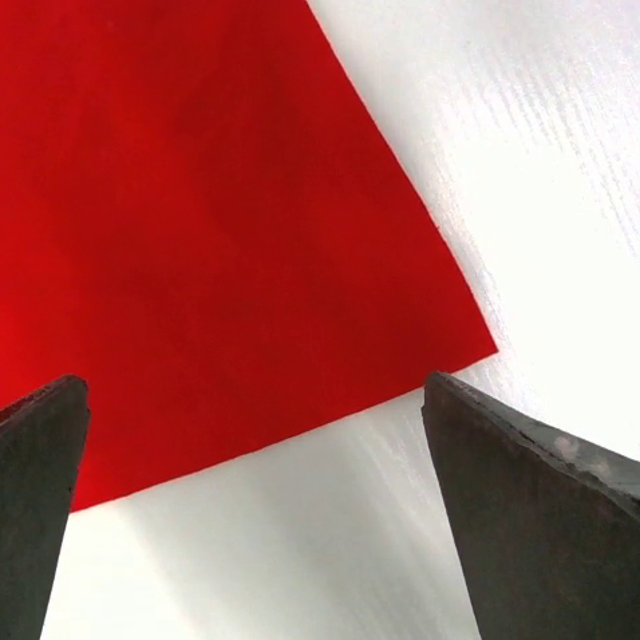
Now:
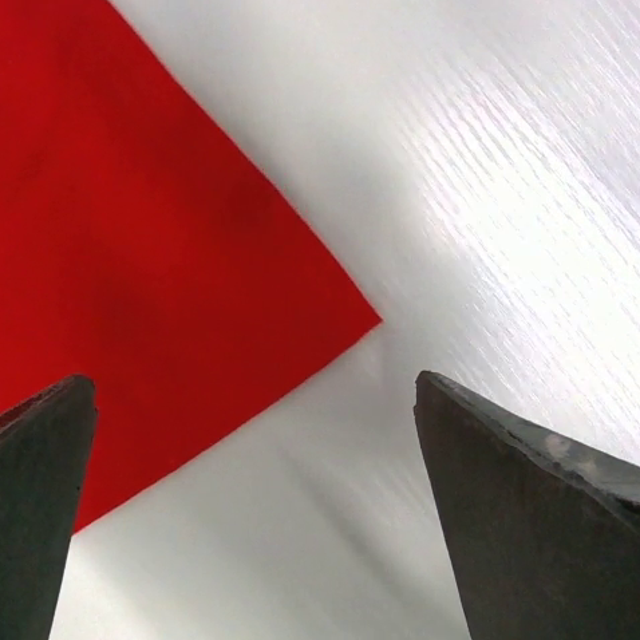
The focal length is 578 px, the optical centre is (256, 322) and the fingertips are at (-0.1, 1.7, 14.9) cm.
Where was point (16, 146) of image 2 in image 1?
[162, 108]
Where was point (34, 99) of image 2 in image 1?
[191, 64]
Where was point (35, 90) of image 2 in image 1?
[194, 55]
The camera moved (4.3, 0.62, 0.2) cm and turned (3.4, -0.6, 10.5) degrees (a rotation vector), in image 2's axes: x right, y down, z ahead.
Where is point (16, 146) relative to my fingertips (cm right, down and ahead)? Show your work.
Match in image 1: (162, 108)
Lens distortion: small
Without the rotation = (162, 108) rotated by (-3.4, 0.6, -10.5) degrees = (136, 166)
Disparity in x = 136 − 16 = 120 px
Pixels from centre = 136 − 256 = -120 px
Depth = (focal length × move right − pixels from centre × move ahead) / disparity = (578 × 4.3 − (-120) × 0.2) / 120 = (2485.4 − (-24)) / 120 = 2509.4 / 120 = 20.9 cm
Right of the camera = (x − centre x) × depth / focal length = (16 − 256) × 20.9 / 578 = -8.7 cm
Down from the camera = (y − centre y) × depth / focal length = (146 − 322) × 20.9 / 578 = -6.4 cm
From the fingertips = (right, down, depth) − fingertips = (-8.7, -6.4, 20.9) − (-0.1, 1.7, 14.9) = (-8.6, -8.1, 6.0) cm
Would closing now pinch that exact spot? no
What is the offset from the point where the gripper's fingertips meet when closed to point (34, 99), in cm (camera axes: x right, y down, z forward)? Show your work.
Match in image 1: (191, 64)
Lens distortion: small
Without the rotation = (191, 64) rotated by (-3.4, 0.6, -10.5) degrees = (157, 119)
Disparity in x = 157 − 34 = 123 px
Pixels from centre = 157 − 256 = -99 px
Depth = (focal length × move right − pixels from centre × move ahead) / disparity = (578 × 4.3 − (-99) × 0.2) / 123 = (2485.4 − (-19.8)) / 123 = 2505.2 / 123 = 20.4 cm
Right of the camera = (x − centre x) × depth / focal length = (34 − 256) × 20.4 / 578 = -7.8 cm
Down from the camera = (y − centre y) × depth / focal length = (99 − 322) × 20.4 / 578 = -7.9 cm
From the fingertips = (right, down, depth) − fingertips = (-7.8, -7.9, 20.4) − (-0.1, 1.7, 14.9) = (-7.7, -9.6, 5.5) cm
Would closing now pinch that exact spot? no
